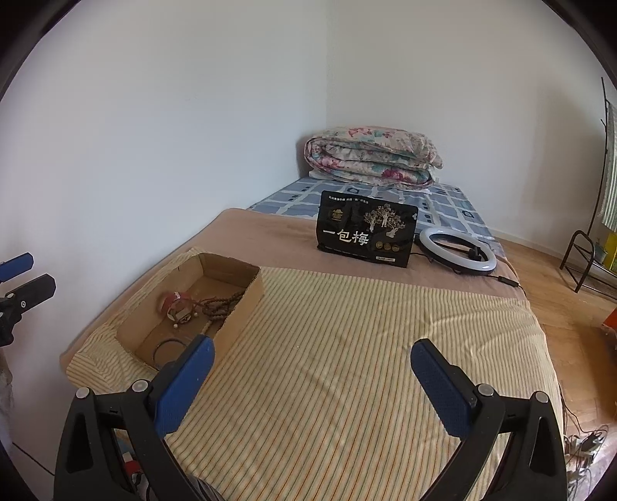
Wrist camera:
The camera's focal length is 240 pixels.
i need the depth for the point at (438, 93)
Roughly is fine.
1.1 metres.
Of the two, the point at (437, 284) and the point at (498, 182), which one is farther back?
The point at (498, 182).
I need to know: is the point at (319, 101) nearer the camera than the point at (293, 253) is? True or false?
False.
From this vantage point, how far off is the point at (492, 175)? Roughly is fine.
1.2 metres.
